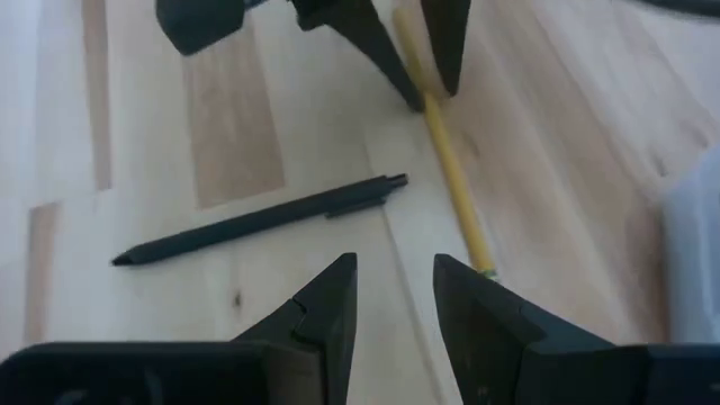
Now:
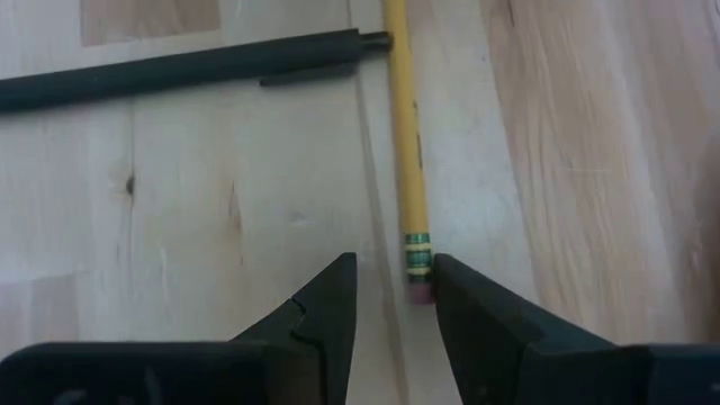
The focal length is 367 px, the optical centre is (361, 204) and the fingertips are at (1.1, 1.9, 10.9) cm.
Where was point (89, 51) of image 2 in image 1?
[201, 214]
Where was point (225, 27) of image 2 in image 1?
[293, 184]
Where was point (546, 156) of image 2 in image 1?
[518, 239]
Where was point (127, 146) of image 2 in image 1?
[232, 274]
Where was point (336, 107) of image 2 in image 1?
[375, 227]
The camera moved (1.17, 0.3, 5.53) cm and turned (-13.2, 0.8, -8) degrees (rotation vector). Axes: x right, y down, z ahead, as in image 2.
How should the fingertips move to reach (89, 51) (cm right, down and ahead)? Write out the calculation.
Match in image 1: (201, 214)
Lens distortion: small
Corrected for the turn = (201, 214) rotated by (13.2, -0.8, 8) degrees = (197, 105)
Parallax in x = 197 - 89 = 108 px
Pixels from centre = 197 - 361 = -164 px
Depth = (focal length · move right - pixels from centre · move ahead) / parallax = (367 · 1.17 - (-164) · 5.53) / 108 = (429.39 - (-906.92)) / 108 = 1336.31 / 108 = 12.4 cm
Right of the camera ≈ -9.3 cm
Down from the camera ≈ -5.3 cm
From the fingertips = (right, down, depth) - fingertips = (-9.3, -5.3, 12.4) - (1.1, 1.9, 10.9) = (-10.4, -7.2, 1.5) cm
Between the fingers? no
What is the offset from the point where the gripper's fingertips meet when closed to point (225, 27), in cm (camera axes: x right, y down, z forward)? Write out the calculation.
Match in image 1: (293, 184)
Lens distortion: small
Corrected for the turn = (293, 184) rotated by (13.2, -0.8, 8) degrees = (294, 86)
Parallax in x = 294 - 225 = 69 px
Pixels from centre = 294 - 361 = -67 px
Depth = (focal length · move right - pixels from centre · move ahead) / parallax = (367 · 1.17 - (-67) · 5.53) / 69 = (429.39 - (-370.51)) / 69 = 799.9 / 69 = 11.6 cm
Right of the camera = (x - centre x) · depth / focal length = (225 - 361) · 11.6 / 367 = -4.3 cm
Down from the camera = (y - centre y) · depth / focal length = (27 - 204) · 11.6 / 367 = -5.6 cm
From the fingertips = (right, down, depth) - fingertips = (-4.3, -5.6, 11.6) - (1.1, 1.9, 10.9) = (-5.4, -7.5, 0.7) cm
Between the fingers? no
